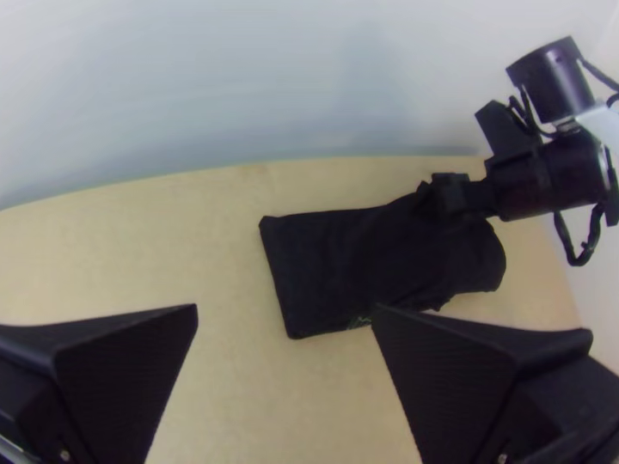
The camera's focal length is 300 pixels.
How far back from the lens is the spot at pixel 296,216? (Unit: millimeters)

386

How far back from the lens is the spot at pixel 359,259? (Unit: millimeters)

367

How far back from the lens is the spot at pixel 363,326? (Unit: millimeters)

340

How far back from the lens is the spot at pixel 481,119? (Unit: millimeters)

215

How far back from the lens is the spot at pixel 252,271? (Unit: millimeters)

346

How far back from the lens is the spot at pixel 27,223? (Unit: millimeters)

294

